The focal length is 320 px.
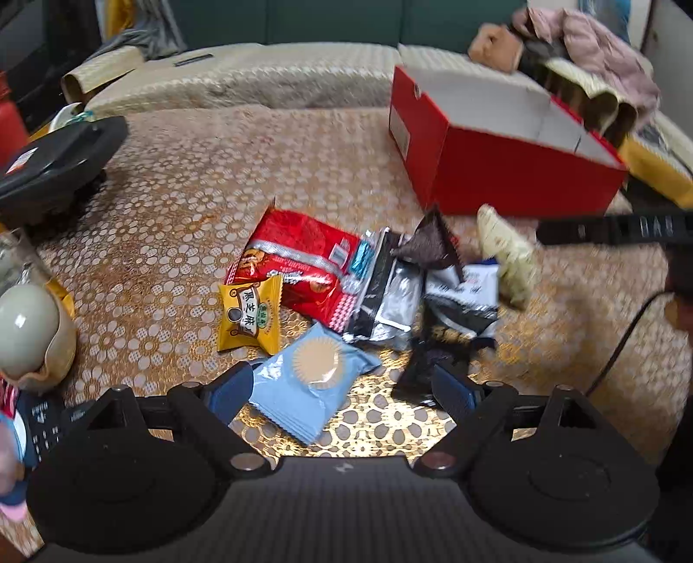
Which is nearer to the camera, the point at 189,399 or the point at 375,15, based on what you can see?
the point at 189,399

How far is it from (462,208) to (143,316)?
0.33m

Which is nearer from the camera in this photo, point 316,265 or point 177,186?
point 316,265

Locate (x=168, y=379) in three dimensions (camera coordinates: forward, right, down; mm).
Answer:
(212, -132, 68)

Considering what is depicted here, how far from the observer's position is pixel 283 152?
39.6 cm

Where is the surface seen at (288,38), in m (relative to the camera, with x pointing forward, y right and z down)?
(1.169, -0.258, -1.168)

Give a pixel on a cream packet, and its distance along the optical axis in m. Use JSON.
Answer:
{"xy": [507, 260], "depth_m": 0.231}

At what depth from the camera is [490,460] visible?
0.185 feet

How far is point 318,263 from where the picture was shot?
24.6 cm

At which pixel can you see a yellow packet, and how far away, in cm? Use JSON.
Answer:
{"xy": [250, 315], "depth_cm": 21.7}

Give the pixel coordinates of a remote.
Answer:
(41,427)

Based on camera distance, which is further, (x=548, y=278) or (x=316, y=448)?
(x=548, y=278)

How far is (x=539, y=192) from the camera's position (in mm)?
302

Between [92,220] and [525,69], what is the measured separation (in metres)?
1.67

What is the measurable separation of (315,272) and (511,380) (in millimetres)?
174

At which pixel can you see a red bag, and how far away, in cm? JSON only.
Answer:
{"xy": [299, 264], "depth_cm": 24.3}

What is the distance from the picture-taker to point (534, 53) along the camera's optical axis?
0.94m

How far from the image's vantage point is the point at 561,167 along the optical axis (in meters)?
0.27

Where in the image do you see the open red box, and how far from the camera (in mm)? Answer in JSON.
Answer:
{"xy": [498, 169], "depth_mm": 276}

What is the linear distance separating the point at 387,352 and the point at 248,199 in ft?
0.73

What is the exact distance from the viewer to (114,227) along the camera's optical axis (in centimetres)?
30.8

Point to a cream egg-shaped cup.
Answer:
[30,329]

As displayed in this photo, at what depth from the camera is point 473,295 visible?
0.761ft
